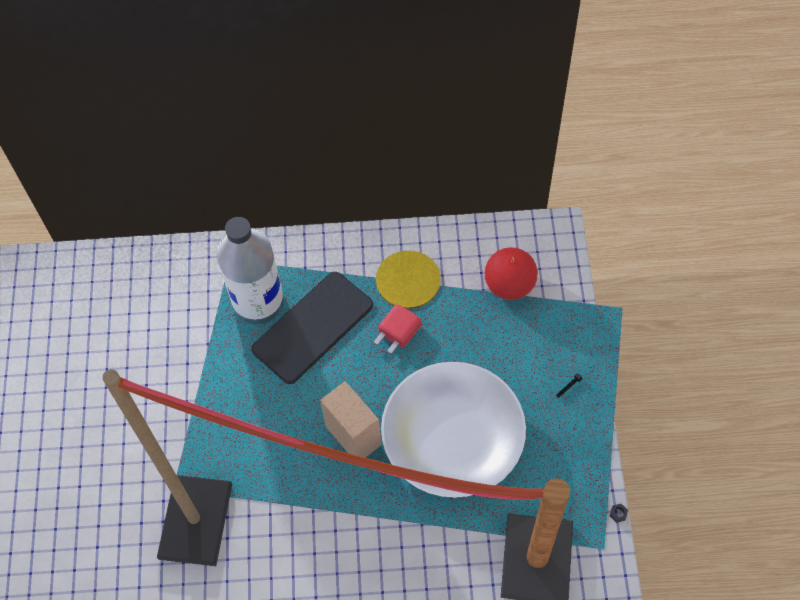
Say the depth of the coaster near [408, 279].
~1.60 meters.

what depth is point [499, 206] at
~2.06 meters.

Point [704, 94] vs the bottle near [250, 272], which is nearer the lens?
The bottle near [250, 272].

